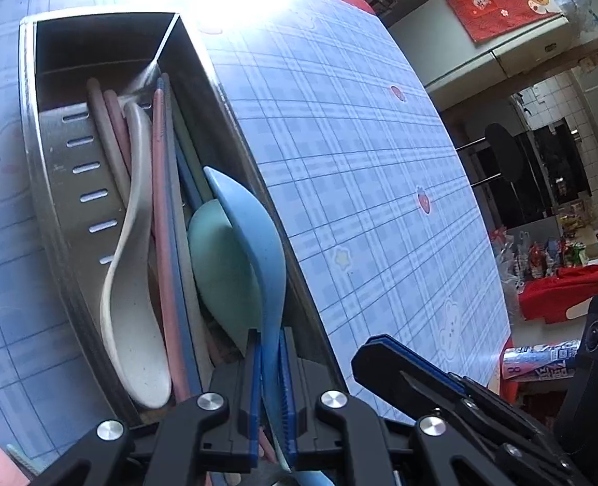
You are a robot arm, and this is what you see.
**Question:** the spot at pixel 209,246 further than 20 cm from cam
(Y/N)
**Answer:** N

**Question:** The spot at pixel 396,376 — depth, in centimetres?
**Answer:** It's about 11.5 cm away.

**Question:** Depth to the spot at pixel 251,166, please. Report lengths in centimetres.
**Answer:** Somewhere near 14.1 cm.

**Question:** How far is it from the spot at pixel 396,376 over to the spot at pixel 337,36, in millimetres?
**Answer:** I get 372 mm.

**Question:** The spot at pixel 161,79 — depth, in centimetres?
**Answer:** 14.8 cm.

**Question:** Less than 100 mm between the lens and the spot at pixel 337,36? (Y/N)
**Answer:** N

